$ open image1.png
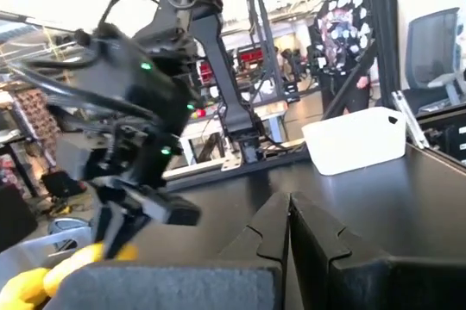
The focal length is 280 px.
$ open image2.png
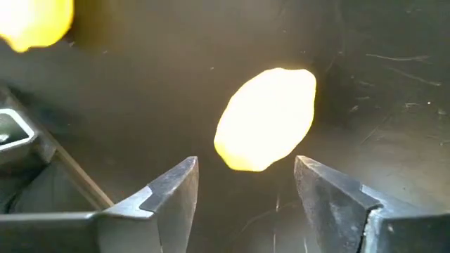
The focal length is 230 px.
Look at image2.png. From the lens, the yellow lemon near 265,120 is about 13.0 centimetres away.
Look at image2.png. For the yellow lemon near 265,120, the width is 5.1 centimetres.
